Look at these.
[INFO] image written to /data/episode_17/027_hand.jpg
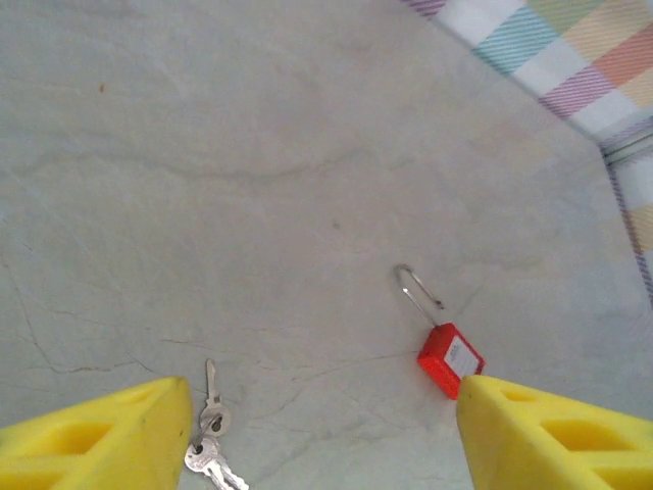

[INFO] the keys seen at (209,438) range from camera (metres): 0.205
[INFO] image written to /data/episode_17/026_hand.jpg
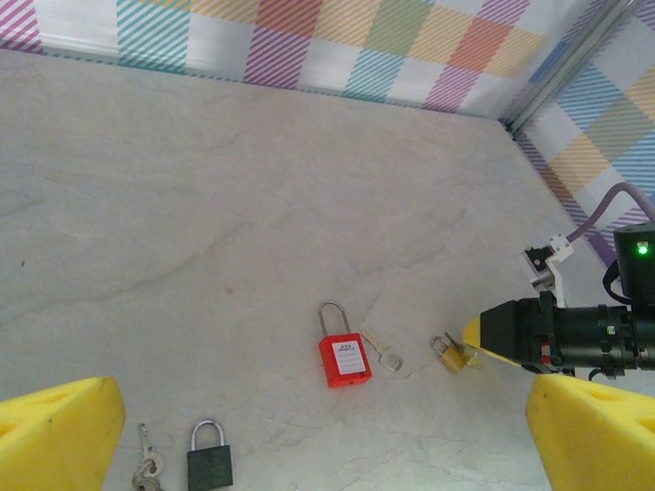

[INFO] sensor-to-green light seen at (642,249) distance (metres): 0.318
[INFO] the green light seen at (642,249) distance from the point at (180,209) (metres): 0.429
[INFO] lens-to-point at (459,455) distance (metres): 0.381
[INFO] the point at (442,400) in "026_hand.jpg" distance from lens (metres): 0.410
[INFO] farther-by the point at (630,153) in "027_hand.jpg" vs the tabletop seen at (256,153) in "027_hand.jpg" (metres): 0.480
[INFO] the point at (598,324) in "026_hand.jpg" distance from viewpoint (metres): 0.344
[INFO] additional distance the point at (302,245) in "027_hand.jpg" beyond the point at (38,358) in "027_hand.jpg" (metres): 0.105
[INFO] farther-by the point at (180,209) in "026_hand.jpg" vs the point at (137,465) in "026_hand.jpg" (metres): 0.145
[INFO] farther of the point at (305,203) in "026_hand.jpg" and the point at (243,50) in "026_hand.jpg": point at (243,50) in "026_hand.jpg"
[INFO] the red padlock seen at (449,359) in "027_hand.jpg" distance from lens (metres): 0.299
